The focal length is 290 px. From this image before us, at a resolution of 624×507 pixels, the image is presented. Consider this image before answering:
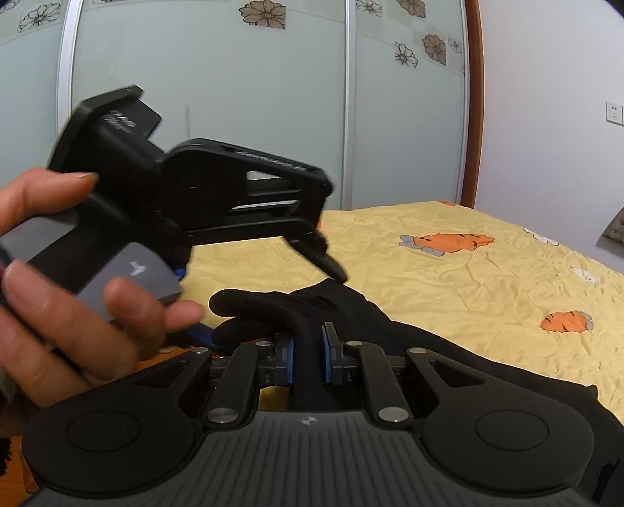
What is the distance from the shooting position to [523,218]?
108.4 centimetres

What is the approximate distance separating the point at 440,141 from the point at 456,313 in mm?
1105

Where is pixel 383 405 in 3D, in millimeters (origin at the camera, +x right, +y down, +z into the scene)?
(17, 32, 60)

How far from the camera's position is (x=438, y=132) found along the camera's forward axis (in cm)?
108.7

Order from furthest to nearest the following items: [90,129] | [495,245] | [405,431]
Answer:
[495,245]
[90,129]
[405,431]

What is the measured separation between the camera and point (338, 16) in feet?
2.111

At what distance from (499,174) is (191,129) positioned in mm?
1305

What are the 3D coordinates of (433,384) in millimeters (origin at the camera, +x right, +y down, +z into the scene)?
(32, 31, 67)

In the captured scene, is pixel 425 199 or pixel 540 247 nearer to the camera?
pixel 540 247

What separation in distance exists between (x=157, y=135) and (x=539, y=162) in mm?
1419

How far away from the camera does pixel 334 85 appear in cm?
73.9

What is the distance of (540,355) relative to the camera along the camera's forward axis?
0.677ft

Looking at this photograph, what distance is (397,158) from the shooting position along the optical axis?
99.4cm

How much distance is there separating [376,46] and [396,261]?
2.686 ft

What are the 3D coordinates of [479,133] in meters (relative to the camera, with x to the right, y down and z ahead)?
(0.824, -0.634, 1.152)

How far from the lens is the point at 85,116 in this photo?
10.0 cm

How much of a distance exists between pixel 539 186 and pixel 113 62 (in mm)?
1555

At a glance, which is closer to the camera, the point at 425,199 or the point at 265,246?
the point at 265,246

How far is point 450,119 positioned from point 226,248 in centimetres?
120.4

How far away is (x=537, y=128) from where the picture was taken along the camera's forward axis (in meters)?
0.901

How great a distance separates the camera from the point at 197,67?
0.530m

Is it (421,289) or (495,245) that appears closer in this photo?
(421,289)

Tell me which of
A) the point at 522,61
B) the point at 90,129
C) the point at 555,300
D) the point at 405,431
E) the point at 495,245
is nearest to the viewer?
the point at 405,431
